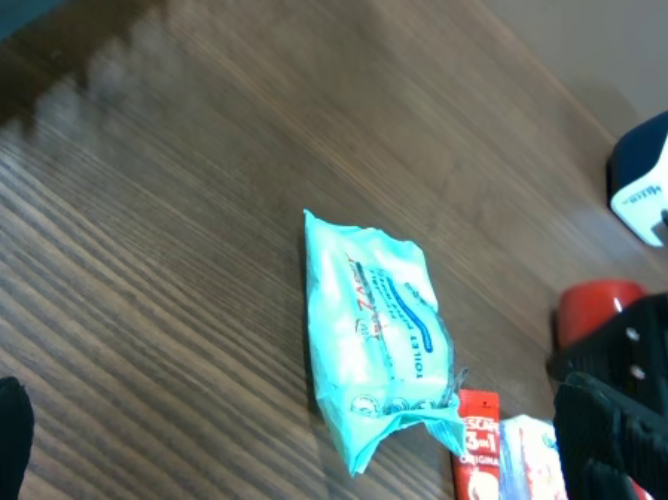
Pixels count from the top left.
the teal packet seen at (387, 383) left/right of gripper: right
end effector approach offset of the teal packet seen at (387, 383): 3 in
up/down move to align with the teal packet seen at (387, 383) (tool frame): 3 in down
